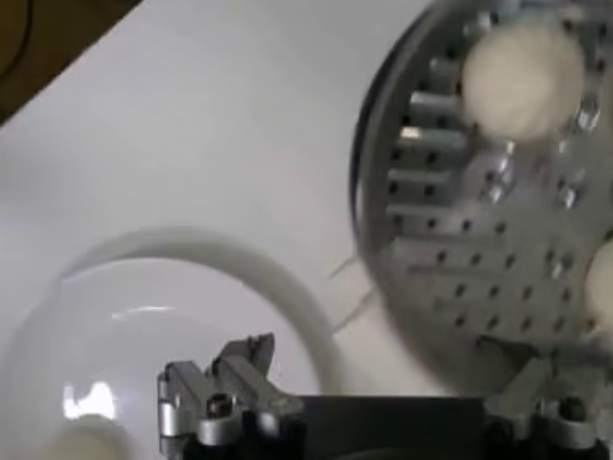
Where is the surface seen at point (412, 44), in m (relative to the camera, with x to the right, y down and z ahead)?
(0.064, -0.112, 0.315)

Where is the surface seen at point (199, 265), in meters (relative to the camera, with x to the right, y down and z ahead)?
(-0.097, 0.033, 0.498)

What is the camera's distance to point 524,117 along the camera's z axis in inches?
12.32

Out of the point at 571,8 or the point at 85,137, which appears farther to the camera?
the point at 85,137

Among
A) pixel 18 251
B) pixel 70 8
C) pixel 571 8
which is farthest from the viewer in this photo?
pixel 70 8

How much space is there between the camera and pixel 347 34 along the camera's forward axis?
1.585 ft

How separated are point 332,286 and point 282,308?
0.054 meters

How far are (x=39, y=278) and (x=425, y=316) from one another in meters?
0.376

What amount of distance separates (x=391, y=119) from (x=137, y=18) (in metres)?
0.276

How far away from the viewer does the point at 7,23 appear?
1.213 metres

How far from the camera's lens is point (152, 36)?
48.8cm

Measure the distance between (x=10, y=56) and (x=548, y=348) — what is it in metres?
1.280

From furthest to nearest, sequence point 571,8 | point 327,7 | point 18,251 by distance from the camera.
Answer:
point 18,251, point 327,7, point 571,8

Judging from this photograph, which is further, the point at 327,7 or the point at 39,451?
the point at 39,451

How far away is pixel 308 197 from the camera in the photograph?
0.512 metres

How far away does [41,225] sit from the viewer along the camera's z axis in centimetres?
52.3

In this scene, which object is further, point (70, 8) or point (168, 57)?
point (70, 8)

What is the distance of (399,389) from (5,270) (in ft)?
1.323

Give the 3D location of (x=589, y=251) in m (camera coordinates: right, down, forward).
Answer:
(0.202, 0.015, 0.363)

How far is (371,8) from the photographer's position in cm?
47.8

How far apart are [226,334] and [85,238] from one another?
0.162 m

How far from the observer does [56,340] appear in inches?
21.00

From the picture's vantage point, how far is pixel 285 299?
1.747 ft
